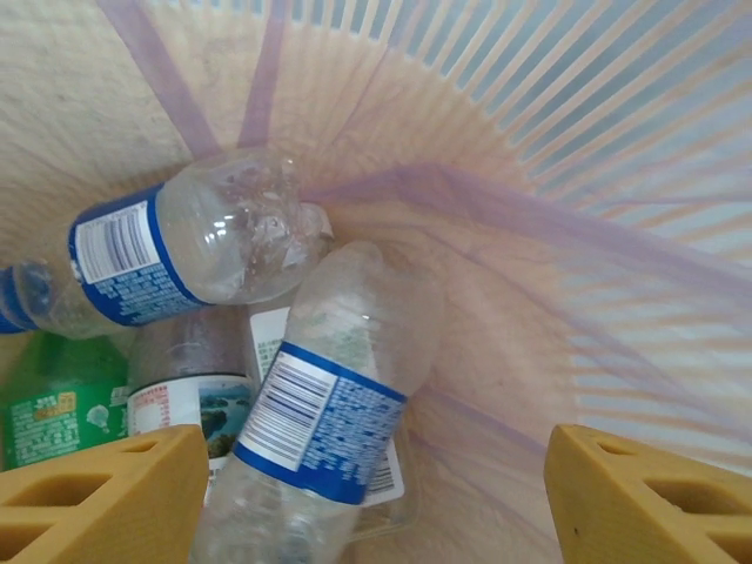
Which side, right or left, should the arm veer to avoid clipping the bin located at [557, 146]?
left
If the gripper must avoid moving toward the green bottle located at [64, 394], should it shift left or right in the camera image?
right
